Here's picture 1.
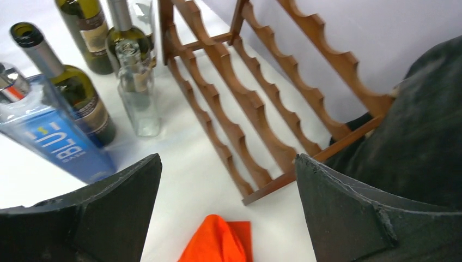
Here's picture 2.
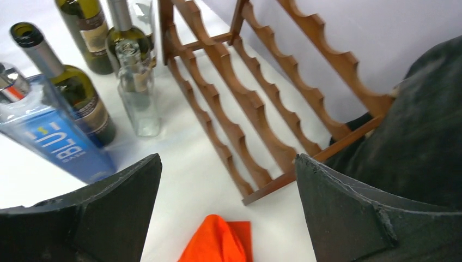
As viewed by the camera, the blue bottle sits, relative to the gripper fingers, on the left.
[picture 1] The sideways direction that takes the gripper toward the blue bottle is left.
